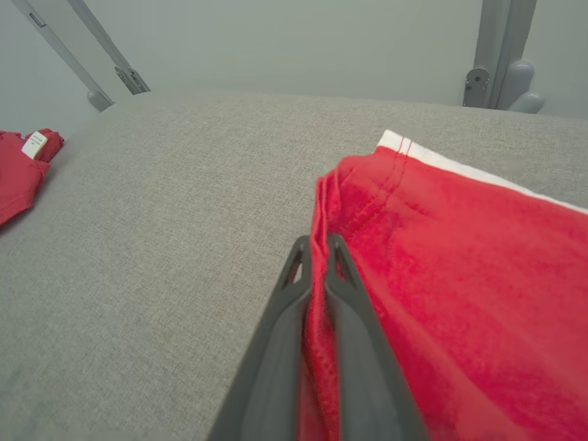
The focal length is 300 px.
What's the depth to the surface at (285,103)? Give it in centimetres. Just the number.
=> 34.8
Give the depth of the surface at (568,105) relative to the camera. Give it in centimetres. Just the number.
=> 45.6
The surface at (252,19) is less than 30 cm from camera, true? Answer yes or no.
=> no
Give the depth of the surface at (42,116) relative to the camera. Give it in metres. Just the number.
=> 0.818
